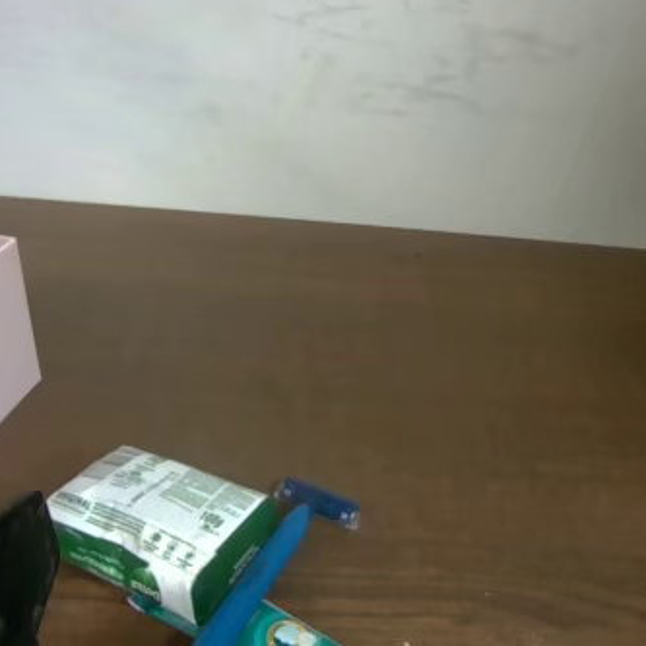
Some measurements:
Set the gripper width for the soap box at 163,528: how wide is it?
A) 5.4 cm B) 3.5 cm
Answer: A
